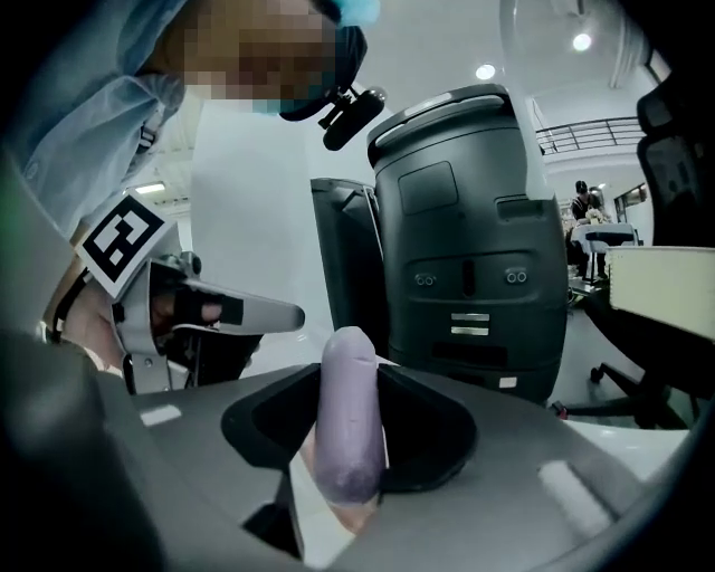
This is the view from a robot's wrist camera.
> What's the distance from my viewpoint to the soap located at x=349, y=415, in mm? Digits only.
75
> What's the distance from my viewpoint to the surface at x=461, y=202, in mm? Digits only.
345
> What's the distance from my viewpoint to the surface at x=253, y=226, in mm? Digits only.
263
> What's the distance from my viewpoint to the surface at x=260, y=381, in mm? Digits only.
64
